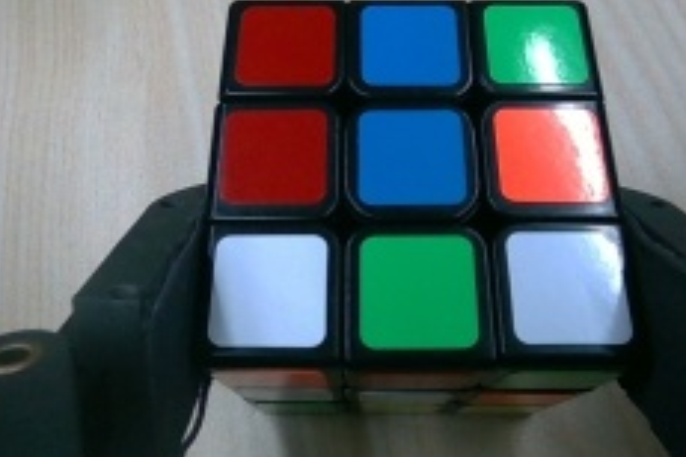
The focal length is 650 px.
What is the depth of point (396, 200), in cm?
7.5
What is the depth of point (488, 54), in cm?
8.3
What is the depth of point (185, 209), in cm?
8.2
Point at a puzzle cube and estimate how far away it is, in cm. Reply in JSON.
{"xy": [423, 286], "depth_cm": 7.1}
